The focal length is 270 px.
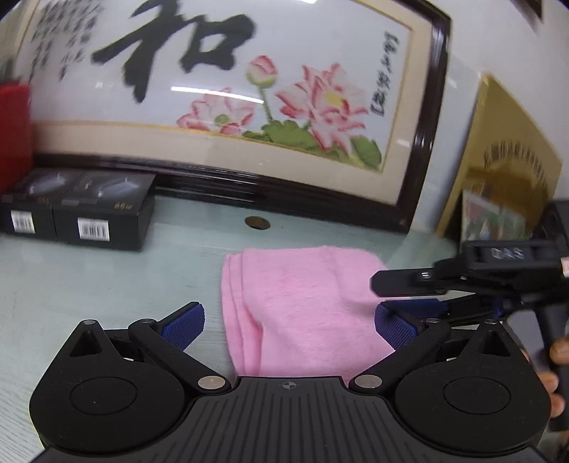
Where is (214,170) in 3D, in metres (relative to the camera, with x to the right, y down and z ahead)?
(-0.101, -0.095, 0.335)

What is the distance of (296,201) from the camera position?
0.373 metres

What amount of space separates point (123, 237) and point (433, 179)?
1.677 ft

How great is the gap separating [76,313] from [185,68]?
33.7 cm

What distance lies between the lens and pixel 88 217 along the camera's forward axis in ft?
0.643

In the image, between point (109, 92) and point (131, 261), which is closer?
point (131, 261)

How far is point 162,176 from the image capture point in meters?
0.313

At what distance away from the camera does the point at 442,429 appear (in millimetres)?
39

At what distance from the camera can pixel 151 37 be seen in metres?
0.275

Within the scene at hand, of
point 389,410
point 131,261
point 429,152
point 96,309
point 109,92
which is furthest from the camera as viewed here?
point 429,152

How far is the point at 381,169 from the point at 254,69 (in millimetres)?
255

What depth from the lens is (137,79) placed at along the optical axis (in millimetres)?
284

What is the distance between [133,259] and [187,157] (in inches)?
6.63

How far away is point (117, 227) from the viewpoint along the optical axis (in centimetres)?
21.0

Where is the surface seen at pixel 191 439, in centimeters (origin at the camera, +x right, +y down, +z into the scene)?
(-2.0, 4.0, 4.0)

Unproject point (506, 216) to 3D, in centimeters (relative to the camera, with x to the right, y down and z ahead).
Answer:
(46.5, -5.2, 42.7)

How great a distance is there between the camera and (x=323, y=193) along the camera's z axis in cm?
38.4

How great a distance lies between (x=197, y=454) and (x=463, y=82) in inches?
24.29

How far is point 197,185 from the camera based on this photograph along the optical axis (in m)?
0.333

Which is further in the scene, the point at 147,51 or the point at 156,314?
the point at 147,51

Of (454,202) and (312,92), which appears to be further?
(454,202)

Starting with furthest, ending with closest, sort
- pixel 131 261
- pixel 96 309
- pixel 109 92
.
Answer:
1. pixel 109 92
2. pixel 131 261
3. pixel 96 309

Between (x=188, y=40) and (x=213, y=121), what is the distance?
15.1cm
